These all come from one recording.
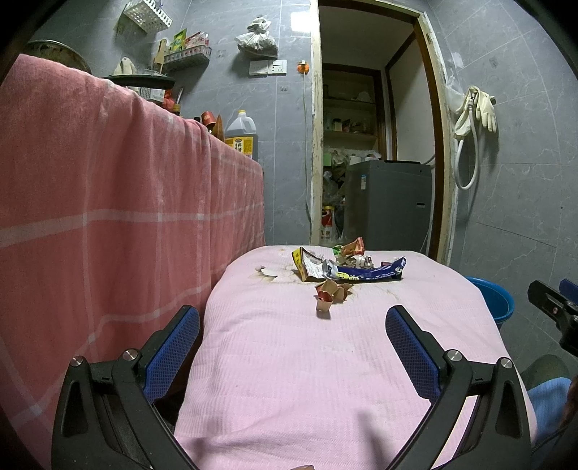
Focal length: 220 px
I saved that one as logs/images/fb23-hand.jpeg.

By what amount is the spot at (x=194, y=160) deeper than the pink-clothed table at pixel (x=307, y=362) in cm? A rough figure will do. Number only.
8

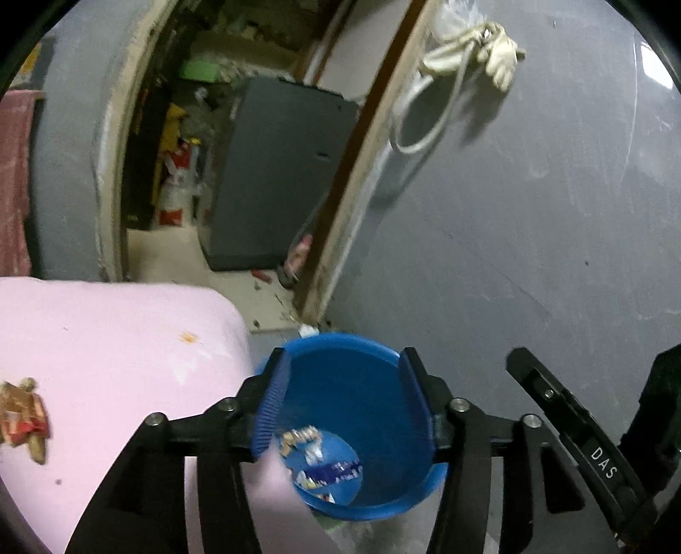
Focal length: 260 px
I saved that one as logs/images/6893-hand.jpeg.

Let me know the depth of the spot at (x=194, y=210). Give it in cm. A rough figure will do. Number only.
133

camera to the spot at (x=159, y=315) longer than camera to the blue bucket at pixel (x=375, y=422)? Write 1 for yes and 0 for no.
0

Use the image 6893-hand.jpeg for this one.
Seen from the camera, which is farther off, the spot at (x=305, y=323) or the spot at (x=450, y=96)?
spot at (x=305, y=323)

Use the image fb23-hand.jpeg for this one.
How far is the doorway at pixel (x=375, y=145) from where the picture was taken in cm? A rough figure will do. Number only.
203

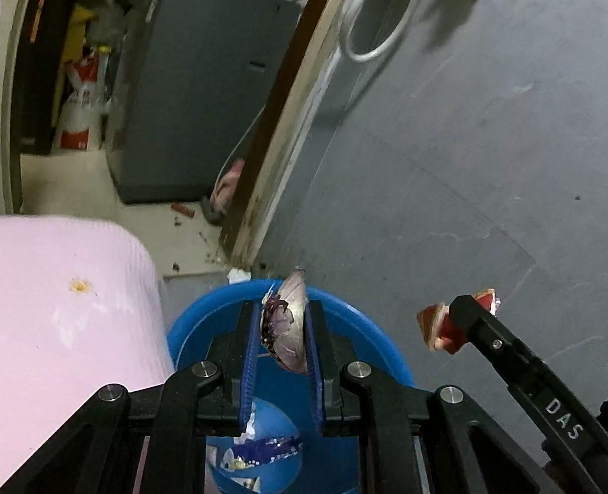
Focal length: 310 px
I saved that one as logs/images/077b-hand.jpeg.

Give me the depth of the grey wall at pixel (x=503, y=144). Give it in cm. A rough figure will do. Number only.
47

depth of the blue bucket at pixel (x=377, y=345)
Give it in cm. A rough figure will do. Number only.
36

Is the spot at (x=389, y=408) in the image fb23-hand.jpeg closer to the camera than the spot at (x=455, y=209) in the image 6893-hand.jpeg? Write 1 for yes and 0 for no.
1

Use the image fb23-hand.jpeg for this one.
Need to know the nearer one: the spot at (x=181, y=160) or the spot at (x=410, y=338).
spot at (x=410, y=338)

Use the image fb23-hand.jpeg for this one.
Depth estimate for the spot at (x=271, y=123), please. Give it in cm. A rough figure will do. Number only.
85

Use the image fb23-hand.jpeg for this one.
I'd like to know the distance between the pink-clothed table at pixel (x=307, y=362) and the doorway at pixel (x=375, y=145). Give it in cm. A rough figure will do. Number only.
233

